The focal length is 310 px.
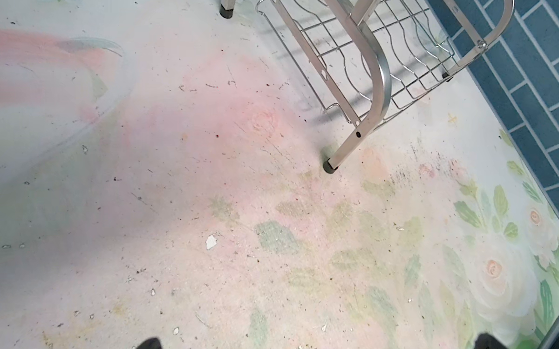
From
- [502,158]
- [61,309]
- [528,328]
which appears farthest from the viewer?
[502,158]

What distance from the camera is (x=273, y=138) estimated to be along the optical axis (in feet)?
1.188

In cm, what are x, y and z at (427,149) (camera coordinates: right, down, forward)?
(22.0, -3.4, 43.7)

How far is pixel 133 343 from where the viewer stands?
26.6 cm

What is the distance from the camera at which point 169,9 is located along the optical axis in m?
0.375

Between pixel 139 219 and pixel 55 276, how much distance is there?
0.219ft

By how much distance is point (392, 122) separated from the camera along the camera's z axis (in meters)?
0.432

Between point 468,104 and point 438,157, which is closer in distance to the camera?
point 438,157

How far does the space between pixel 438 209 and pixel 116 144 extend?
385mm

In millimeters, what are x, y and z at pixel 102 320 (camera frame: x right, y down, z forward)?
(-134, 105, 265)

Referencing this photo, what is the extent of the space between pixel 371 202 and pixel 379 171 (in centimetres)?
4.5

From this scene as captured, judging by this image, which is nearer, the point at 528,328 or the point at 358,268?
the point at 358,268

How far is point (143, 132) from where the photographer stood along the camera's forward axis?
320mm

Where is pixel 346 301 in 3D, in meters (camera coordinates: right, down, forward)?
(0.072, 0.124, 0.327)

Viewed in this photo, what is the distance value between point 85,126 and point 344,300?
0.294 metres

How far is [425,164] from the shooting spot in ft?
1.396

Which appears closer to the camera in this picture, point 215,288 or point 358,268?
point 215,288

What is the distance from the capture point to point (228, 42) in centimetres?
38.5

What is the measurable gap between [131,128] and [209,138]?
0.071 m

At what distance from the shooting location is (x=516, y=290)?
15.96 inches

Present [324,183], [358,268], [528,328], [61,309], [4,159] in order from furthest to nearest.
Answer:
[528,328] > [324,183] > [358,268] > [4,159] > [61,309]

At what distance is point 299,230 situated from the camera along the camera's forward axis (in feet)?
1.104

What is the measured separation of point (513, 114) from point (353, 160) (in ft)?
1.328
